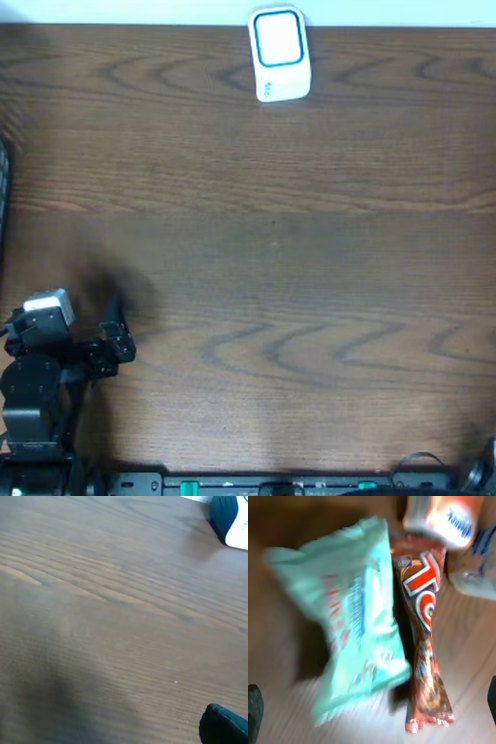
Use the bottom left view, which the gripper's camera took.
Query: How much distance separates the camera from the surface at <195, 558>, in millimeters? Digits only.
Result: 412
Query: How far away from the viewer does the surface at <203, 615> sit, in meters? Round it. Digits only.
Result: 0.33
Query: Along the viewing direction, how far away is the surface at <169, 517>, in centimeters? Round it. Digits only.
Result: 47
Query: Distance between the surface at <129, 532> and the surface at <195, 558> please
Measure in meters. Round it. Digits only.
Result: 0.10
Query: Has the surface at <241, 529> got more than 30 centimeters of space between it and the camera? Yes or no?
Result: Yes.
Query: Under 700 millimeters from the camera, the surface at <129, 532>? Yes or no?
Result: Yes.
